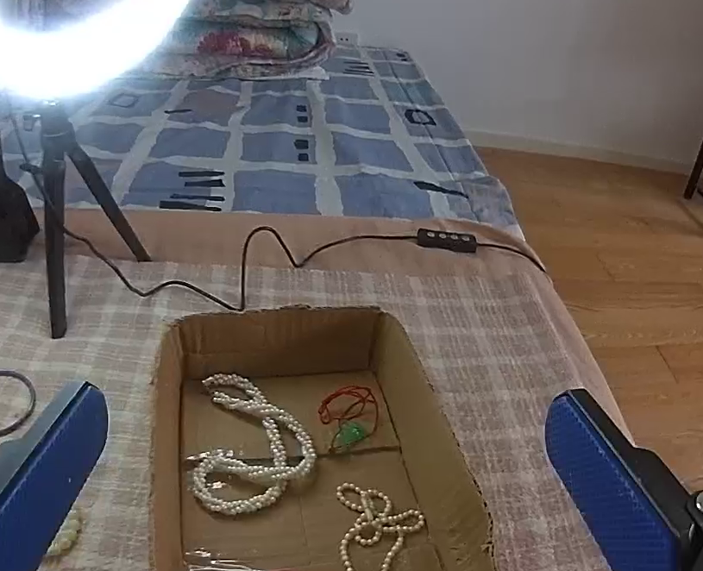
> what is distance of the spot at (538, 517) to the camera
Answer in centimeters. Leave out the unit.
33.0
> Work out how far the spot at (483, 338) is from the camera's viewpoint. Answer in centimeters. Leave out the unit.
47.8
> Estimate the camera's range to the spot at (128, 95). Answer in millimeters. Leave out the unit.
938
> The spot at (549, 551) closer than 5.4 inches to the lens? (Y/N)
N
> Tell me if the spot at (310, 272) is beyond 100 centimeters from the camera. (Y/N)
N
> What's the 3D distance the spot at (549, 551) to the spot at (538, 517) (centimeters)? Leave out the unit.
2.8
